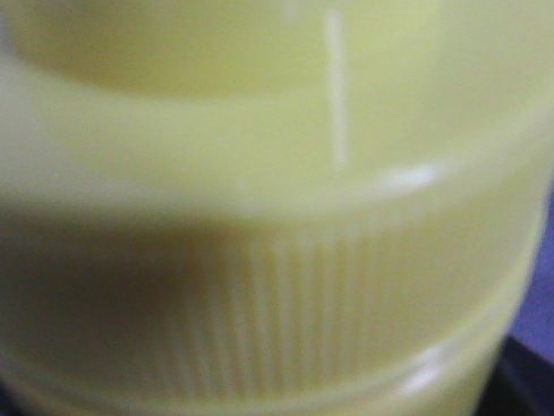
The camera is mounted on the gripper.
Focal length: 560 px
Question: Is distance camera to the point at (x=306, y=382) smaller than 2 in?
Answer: nope

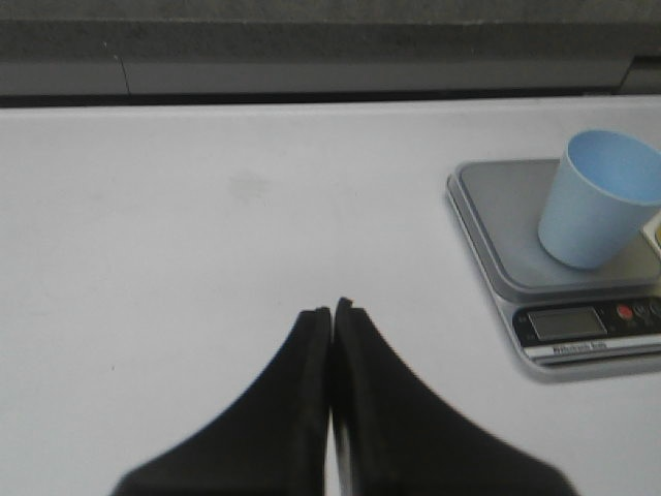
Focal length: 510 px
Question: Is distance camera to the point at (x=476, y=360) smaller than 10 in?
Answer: nope

